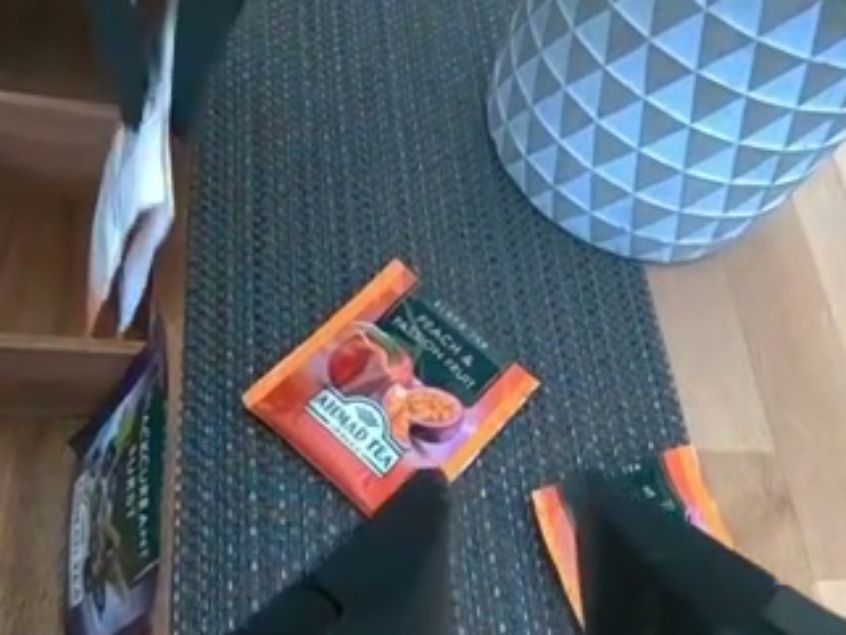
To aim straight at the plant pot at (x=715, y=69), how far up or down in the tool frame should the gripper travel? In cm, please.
Should be 5.5 centimetres up.
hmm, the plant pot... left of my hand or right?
Right, judging by the image.
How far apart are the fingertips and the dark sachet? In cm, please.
roughly 12.4 centimetres
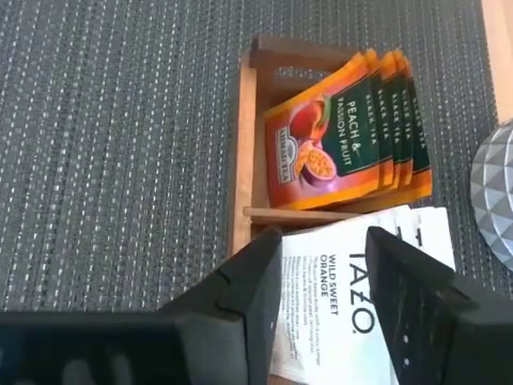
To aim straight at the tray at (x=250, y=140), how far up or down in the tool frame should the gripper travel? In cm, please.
Should be 2.1 centimetres up.
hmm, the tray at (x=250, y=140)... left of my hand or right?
Left, judging by the image.
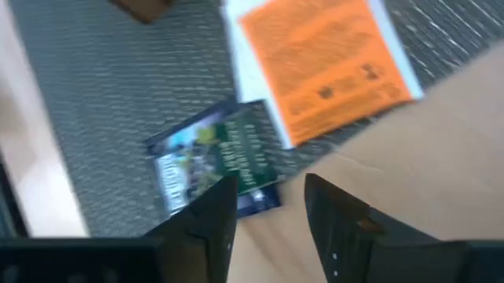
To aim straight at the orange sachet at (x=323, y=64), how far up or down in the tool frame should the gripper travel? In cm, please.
Should be 4.8 centimetres up.
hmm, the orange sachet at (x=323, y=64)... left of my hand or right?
Right, judging by the image.
